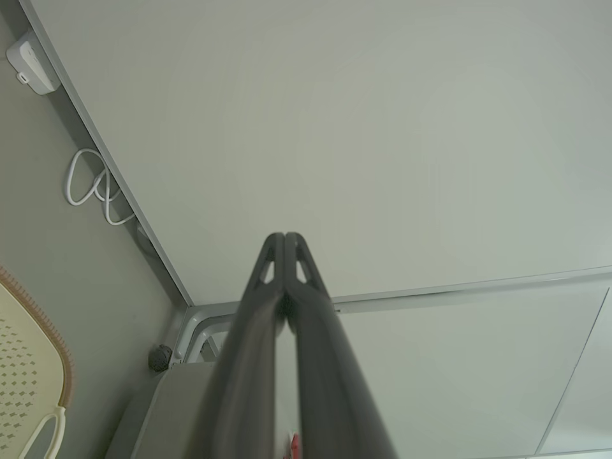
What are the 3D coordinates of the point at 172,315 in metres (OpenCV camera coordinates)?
(-0.415, 0.268, 0.956)

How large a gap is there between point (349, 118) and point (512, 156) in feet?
1.152

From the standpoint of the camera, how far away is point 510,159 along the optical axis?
651mm

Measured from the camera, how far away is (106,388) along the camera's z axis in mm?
657

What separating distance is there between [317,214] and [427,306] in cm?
44.8

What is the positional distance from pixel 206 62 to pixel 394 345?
951mm

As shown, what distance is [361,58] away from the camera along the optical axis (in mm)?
543

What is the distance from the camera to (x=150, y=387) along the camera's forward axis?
2.175ft

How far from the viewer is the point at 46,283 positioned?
54.9 centimetres

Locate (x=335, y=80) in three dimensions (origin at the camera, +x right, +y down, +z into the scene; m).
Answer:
(0.055, -0.274, 0.565)

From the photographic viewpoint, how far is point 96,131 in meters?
0.619

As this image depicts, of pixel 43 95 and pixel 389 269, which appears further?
pixel 389 269

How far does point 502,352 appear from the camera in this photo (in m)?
1.034

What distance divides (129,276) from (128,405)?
0.304 metres

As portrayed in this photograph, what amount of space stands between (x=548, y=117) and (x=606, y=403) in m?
1.226

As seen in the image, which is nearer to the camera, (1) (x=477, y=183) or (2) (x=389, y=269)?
(1) (x=477, y=183)

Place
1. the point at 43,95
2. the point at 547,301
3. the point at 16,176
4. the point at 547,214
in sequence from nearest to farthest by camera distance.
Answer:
the point at 16,176 < the point at 43,95 < the point at 547,214 < the point at 547,301

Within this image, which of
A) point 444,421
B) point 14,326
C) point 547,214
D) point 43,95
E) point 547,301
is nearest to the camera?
point 14,326

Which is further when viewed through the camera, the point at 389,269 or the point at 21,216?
the point at 389,269

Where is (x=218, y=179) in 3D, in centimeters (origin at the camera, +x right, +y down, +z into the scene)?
(-19.6, -11.2, 68.6)

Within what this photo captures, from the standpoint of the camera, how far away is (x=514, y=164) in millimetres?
660

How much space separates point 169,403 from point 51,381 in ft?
0.890

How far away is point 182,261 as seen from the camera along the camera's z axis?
2.741 ft
